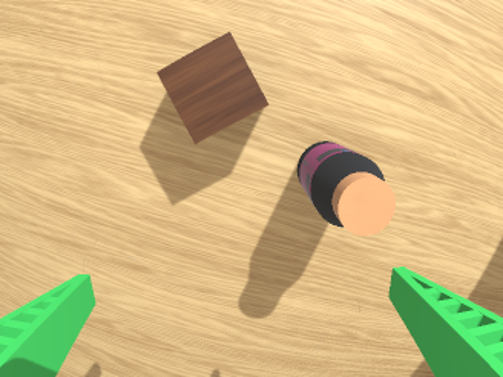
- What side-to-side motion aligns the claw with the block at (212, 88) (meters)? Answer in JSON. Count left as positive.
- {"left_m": 0.017}
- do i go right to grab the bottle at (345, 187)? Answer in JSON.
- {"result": true}
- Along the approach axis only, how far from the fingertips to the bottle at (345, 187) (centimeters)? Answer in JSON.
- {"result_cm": 5.8}
